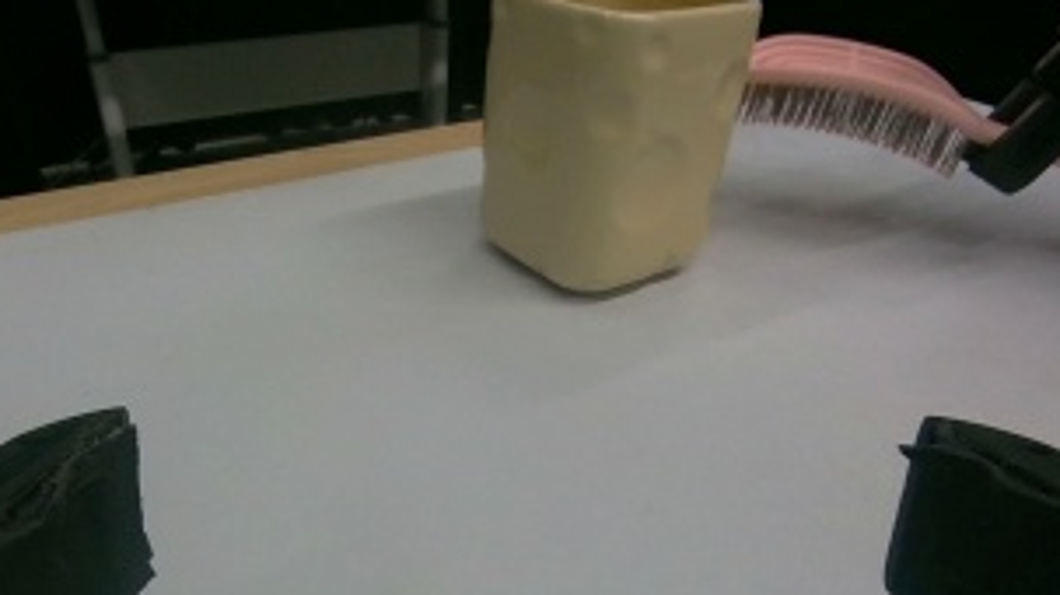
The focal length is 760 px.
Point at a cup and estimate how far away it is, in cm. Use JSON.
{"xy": [617, 68], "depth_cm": 26.2}
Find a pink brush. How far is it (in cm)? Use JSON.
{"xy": [834, 85], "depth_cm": 34.5}
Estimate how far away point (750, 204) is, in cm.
41.2
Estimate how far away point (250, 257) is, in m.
0.345
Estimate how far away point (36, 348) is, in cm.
28.4
